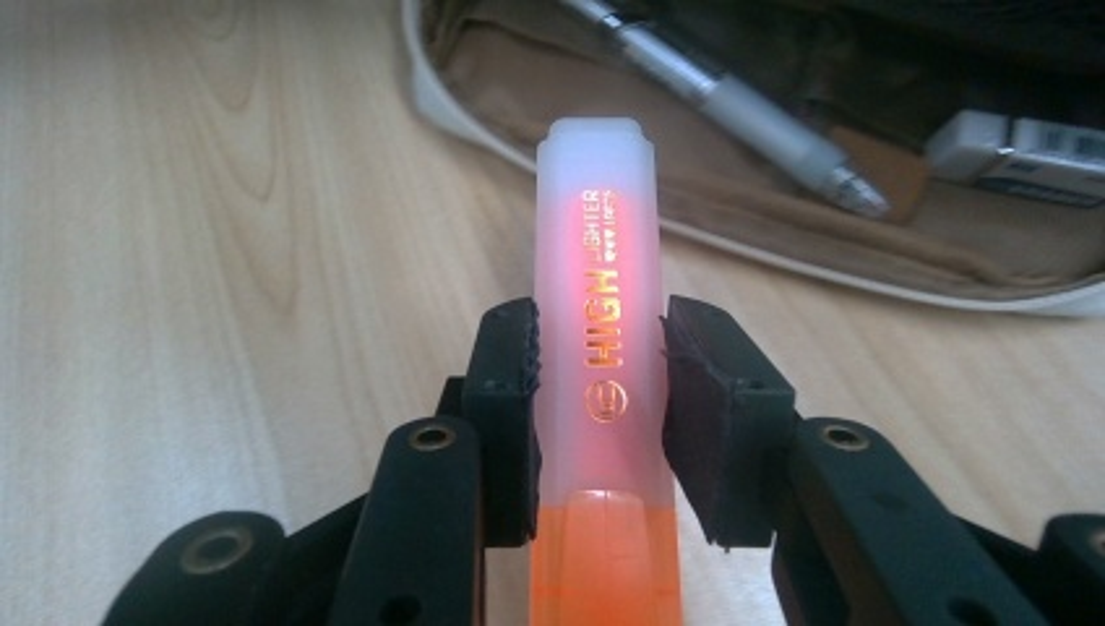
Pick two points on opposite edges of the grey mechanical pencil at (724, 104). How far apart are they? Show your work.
Actual size ≈ 1.2 cm
Opposite edges: (715, 118), (740, 82)
Size in the image = √((740 - 715)² + (118 - 82)²) = 44 px
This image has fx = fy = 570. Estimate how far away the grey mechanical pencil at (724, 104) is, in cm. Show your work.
Distance = focal length × actual size / size in the image = 570 × 1.2 / 44 = 15.5 cm
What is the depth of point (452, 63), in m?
0.177
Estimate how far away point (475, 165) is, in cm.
16.8
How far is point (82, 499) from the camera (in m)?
0.128
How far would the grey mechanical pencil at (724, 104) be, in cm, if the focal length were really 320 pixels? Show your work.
Distance = focal length × actual size / size in the image = 320 × 1.2 / 44 = 8.7 cm
